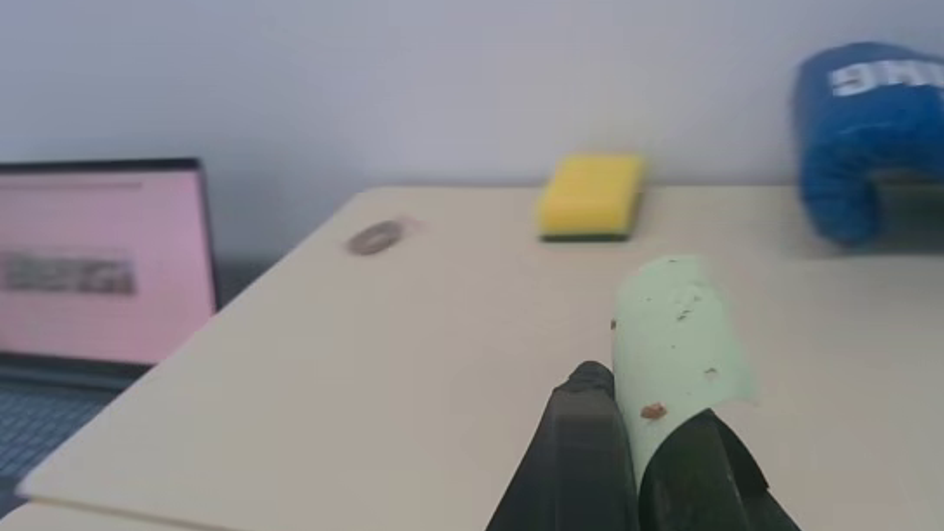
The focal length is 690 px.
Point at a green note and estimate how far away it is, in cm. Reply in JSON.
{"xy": [681, 354], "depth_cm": 8.1}
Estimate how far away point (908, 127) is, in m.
0.36
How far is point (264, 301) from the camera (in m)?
0.49
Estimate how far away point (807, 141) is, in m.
0.39
